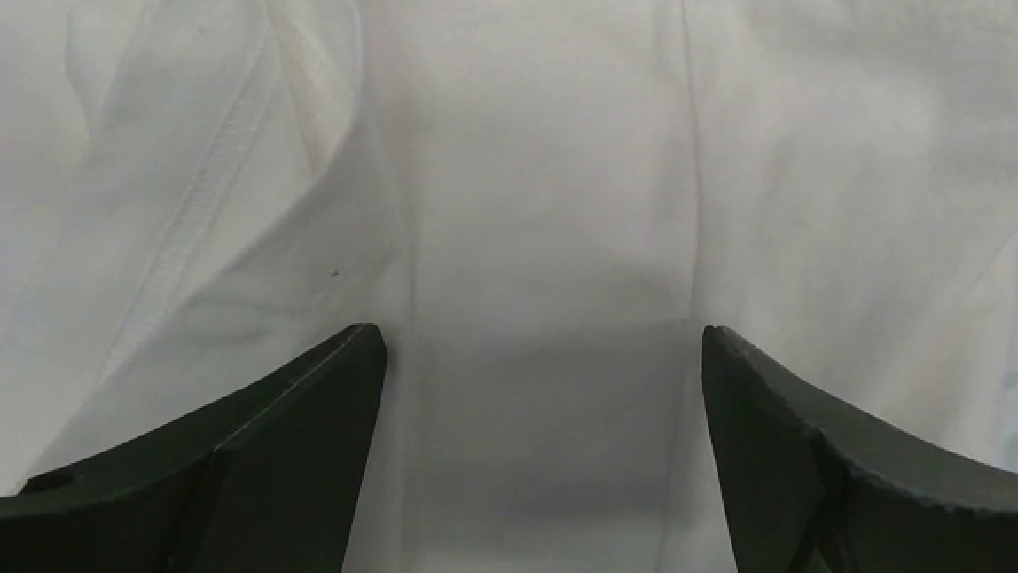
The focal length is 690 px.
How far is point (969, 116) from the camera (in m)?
0.168
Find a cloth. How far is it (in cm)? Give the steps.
Position in the image: (541, 93)
Edge pixels: (44, 212), (1016, 226)
Size in the image = sqrt((1016 - 44)**2 + (226 - 212)**2) = 972 px
True size ~ 22.4 cm
Distance from the camera = focal length * true size / size in the image = 690 * 22.4 / 972 = 15.9 cm
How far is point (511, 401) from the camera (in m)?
0.151
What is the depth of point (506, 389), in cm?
15.1
